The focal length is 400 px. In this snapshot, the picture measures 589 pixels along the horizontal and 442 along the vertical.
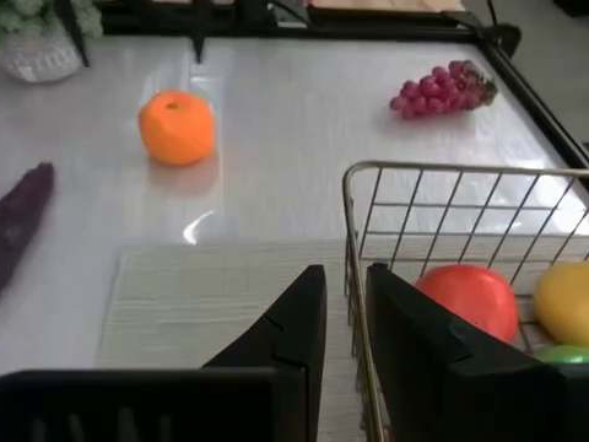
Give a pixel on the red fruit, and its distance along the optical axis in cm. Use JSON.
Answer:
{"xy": [468, 301], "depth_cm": 26.5}

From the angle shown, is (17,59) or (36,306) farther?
(17,59)

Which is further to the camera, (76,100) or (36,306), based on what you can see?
(76,100)

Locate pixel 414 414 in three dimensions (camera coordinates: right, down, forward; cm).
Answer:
(2.2, 3.5, 7.1)

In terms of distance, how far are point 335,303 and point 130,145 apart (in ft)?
0.904

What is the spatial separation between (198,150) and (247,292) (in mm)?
158

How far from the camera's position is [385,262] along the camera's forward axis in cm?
35.9

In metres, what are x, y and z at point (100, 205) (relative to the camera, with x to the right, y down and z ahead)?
(-0.180, -0.014, 0.380)

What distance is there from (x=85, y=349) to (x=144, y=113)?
0.216m

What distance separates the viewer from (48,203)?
1.242ft

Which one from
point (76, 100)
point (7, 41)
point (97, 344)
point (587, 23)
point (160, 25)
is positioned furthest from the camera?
point (587, 23)

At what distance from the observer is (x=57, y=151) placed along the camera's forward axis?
1.381ft

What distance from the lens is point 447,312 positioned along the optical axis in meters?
0.076

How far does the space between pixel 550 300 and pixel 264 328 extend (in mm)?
299

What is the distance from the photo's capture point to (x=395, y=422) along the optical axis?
8.2 cm

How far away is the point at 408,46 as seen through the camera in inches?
24.04

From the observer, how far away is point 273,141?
0.453m

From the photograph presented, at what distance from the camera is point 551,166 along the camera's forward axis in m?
0.460
